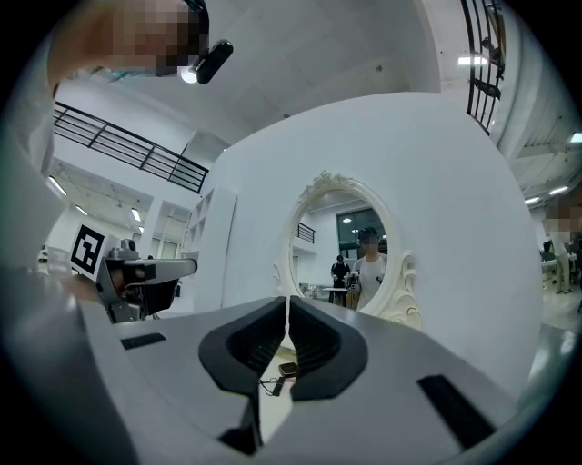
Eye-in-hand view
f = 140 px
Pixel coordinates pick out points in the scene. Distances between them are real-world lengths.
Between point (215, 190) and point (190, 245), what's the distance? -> About 0.683 meters.
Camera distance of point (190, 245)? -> About 1.305 meters.
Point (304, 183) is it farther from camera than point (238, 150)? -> No.
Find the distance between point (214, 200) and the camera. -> About 1.167 meters.
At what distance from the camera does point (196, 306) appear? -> About 0.875 meters.
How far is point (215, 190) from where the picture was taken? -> About 1.186 meters.
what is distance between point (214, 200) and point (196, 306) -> About 0.932 meters.
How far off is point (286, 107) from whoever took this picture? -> About 3.375 meters.
